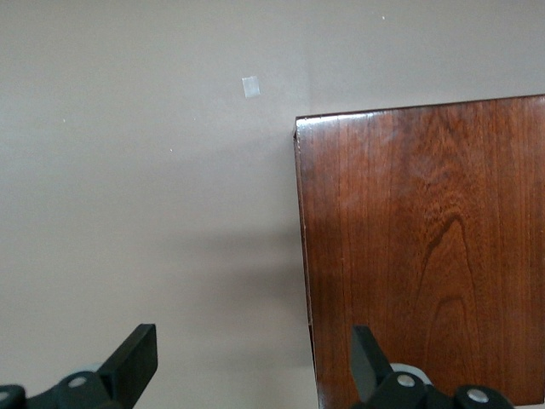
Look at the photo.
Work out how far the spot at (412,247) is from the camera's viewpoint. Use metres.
0.346
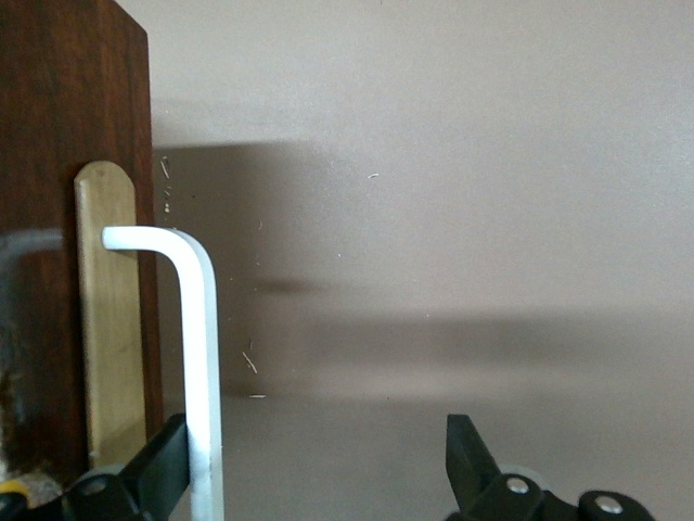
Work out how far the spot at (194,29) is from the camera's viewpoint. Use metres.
0.272
